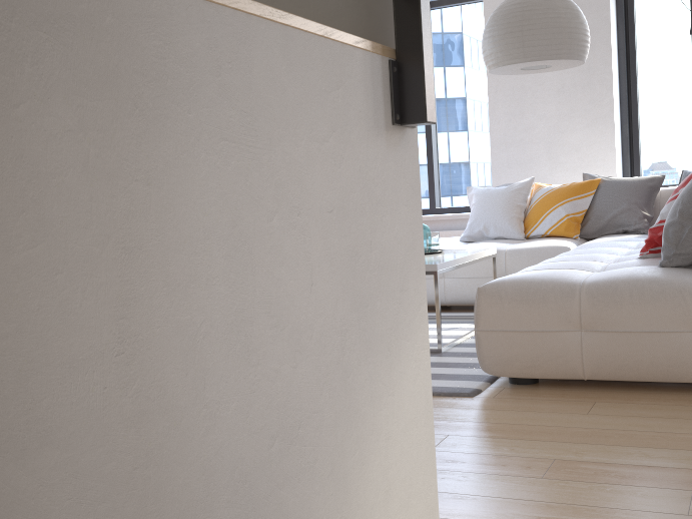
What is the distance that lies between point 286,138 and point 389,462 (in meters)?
0.64

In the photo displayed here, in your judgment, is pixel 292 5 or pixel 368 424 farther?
pixel 292 5

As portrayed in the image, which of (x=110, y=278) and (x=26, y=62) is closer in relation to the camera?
(x=26, y=62)

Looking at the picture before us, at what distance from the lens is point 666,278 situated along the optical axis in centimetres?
331

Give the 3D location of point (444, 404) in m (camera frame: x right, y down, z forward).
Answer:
(0.36, 0.54, 3.32)

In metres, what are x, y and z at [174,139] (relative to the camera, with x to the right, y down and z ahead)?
(-0.20, -0.14, 1.02)

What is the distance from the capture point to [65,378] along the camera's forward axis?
2.76 feet

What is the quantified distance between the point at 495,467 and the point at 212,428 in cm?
162

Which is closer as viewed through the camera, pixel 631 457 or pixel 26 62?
pixel 26 62

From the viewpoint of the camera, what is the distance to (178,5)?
3.39 feet

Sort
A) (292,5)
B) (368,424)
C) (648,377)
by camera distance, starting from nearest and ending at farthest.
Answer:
(368,424) → (292,5) → (648,377)

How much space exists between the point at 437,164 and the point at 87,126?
7414 millimetres

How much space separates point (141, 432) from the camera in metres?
0.95

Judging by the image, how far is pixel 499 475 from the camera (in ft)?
8.06

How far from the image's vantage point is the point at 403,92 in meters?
1.66

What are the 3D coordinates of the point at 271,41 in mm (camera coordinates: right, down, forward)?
(-103, -303, 1234)

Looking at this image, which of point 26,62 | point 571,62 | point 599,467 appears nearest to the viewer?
point 26,62

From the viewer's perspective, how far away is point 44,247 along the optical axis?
0.82 metres

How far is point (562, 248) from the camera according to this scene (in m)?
5.54

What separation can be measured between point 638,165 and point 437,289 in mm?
3802

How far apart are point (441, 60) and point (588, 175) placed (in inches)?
92.2

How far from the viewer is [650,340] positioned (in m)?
3.27

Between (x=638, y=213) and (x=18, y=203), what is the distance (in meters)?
5.62
